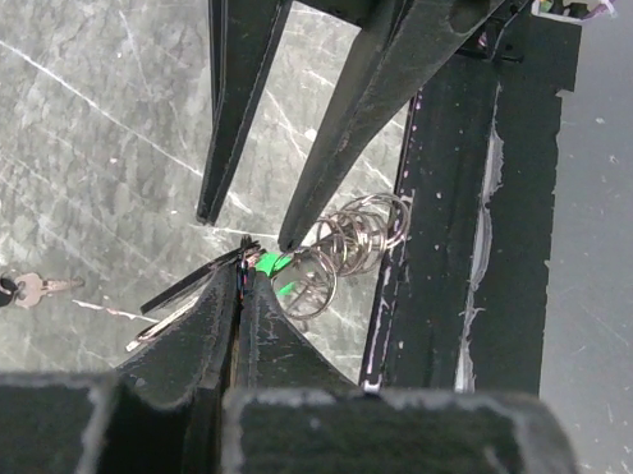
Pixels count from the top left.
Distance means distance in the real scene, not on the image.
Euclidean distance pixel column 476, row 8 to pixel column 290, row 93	34.4 centimetres
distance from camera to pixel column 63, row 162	42.9 centimetres
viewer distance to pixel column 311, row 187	15.1 centimetres
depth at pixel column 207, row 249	41.5 centimetres
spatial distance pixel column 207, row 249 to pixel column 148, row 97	14.3 centimetres
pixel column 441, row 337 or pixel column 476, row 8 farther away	pixel column 441, row 337
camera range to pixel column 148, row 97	44.8 centimetres
